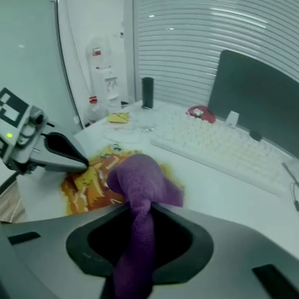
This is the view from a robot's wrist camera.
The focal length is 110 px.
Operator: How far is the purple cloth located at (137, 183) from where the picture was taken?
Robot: Roughly 4 in.
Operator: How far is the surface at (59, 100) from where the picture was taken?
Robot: Roughly 35 in.
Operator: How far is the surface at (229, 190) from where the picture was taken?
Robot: Roughly 7 in.
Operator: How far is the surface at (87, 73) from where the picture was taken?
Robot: Roughly 49 in.
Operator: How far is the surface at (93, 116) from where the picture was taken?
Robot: Roughly 61 in.
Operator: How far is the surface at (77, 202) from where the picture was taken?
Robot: Roughly 6 in.
